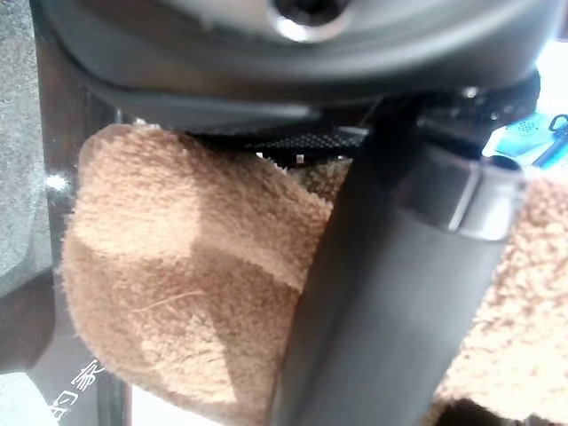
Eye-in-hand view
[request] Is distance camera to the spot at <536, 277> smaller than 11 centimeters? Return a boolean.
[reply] true
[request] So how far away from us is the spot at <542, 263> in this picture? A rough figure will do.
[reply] That's 7 centimeters.
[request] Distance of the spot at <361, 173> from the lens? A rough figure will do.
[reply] The camera is 6 centimeters from the spot at <361, 173>.
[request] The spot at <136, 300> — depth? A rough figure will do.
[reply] The depth is 8 centimeters.
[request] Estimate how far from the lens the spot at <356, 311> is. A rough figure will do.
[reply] Somewhere near 6 centimeters.
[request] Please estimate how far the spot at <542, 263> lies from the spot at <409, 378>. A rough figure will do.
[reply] Around 4 centimeters.
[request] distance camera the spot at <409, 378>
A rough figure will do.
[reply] Somewhere near 6 centimeters.
